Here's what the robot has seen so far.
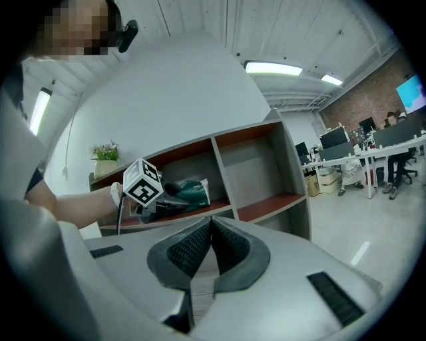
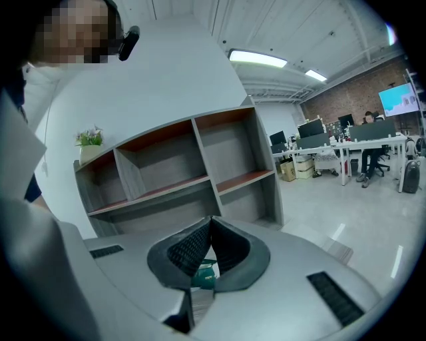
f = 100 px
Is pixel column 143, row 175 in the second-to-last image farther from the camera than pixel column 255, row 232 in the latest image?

Yes.

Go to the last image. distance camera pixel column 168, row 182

Roughly 43.3 cm.

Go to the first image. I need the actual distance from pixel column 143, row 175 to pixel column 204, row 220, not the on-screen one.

Roughly 17.2 cm.

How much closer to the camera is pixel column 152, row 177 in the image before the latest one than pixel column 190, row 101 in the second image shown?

23.1 cm.

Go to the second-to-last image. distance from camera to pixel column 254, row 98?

Roughly 44.9 cm.

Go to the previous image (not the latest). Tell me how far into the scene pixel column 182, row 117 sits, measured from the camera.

Roughly 44.6 cm.

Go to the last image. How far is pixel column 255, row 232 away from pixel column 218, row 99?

Roughly 57.0 cm.

